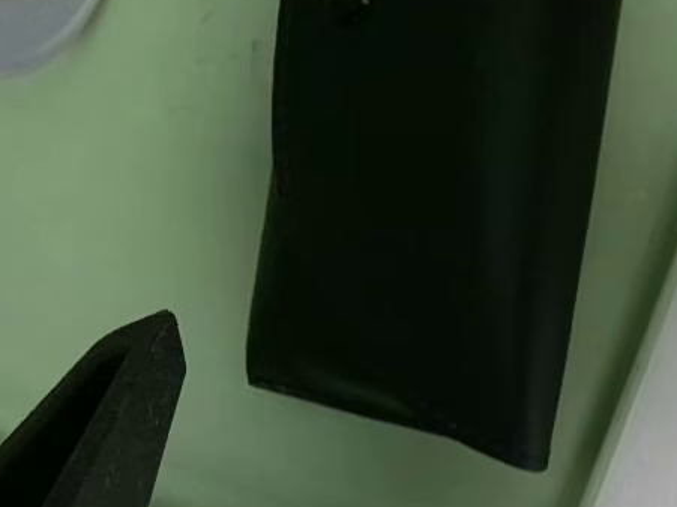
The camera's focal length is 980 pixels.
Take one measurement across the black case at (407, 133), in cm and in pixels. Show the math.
True size ≈ 6.6 cm
Endpoints: (273, 116), (596, 159)
Size in pixels = √((596 - 273)² + (159 - 116)²) = 326 px
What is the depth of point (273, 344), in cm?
21.6
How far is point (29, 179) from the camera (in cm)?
23.4
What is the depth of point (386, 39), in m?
0.186
